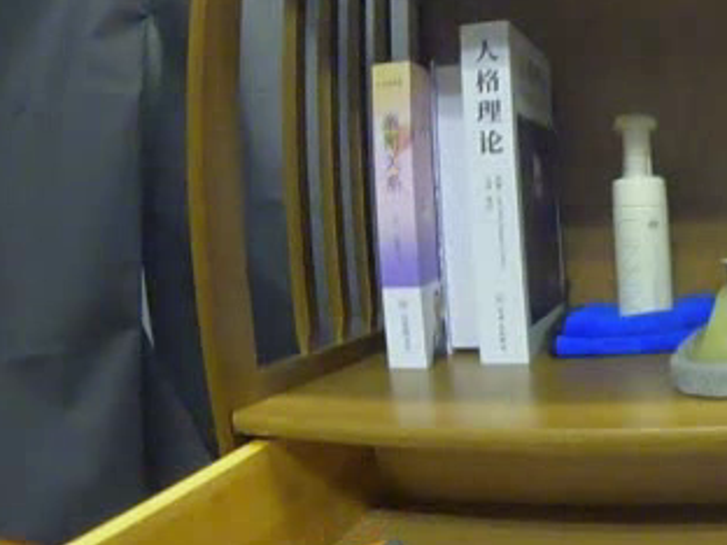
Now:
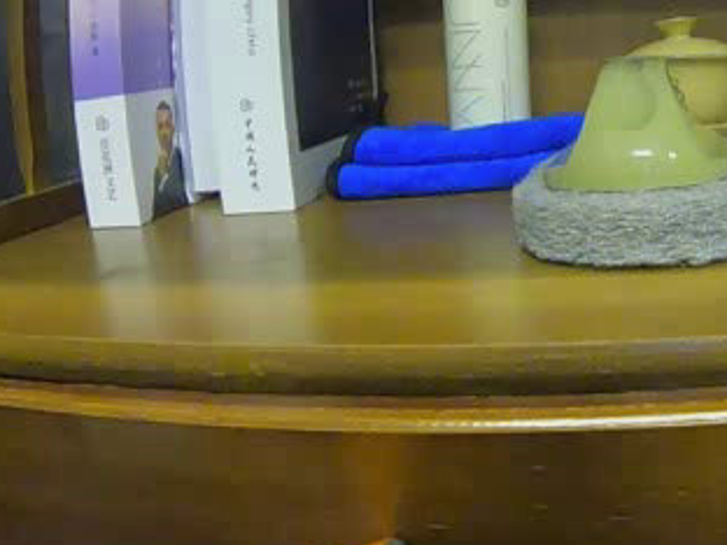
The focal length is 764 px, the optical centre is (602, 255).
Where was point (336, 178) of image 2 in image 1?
[553, 343]
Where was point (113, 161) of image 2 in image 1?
[410, 328]
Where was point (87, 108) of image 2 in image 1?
[392, 293]
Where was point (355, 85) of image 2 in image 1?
[554, 276]
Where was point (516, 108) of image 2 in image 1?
[663, 298]
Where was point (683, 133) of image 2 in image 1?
out of view
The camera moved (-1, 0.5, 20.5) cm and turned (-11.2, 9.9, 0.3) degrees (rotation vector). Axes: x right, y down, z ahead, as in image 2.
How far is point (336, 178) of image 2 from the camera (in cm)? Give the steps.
Same point in image 1: (553, 343)
Lens distortion: too large to triangulate
Depth ~ 31.4 cm
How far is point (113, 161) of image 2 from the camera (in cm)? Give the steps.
Same point in image 1: (410, 328)
Lens distortion: too large to triangulate
Depth ~ 27.3 cm
